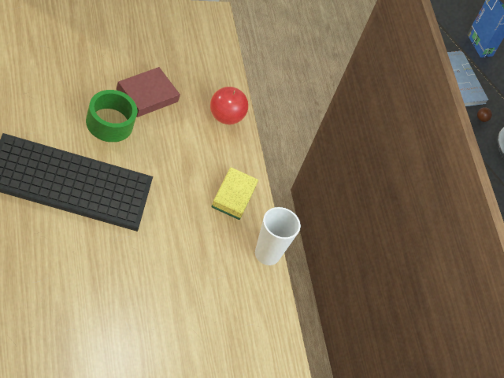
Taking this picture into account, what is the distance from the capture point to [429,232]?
2721 mm

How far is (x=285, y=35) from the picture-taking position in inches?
154.46

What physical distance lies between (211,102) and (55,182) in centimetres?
37.8

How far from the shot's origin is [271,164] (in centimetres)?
361.5

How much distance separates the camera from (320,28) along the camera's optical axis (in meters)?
3.976

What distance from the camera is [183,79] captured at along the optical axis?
8.970ft

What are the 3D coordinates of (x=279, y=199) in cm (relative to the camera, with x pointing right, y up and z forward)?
(7.4, -2.9, 354.8)

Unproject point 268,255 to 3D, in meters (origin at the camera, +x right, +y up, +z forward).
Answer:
(0.032, -0.126, 2.475)

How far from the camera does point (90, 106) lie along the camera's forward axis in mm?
2567

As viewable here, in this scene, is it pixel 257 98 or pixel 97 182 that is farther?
pixel 257 98

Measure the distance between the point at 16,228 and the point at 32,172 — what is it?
0.123m

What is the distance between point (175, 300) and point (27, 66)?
1.972ft

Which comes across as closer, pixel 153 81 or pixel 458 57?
pixel 153 81

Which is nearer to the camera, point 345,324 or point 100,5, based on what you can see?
point 100,5

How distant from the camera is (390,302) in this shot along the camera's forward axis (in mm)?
2917

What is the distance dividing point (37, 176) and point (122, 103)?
25.2 centimetres

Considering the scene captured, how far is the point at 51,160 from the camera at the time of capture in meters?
2.506
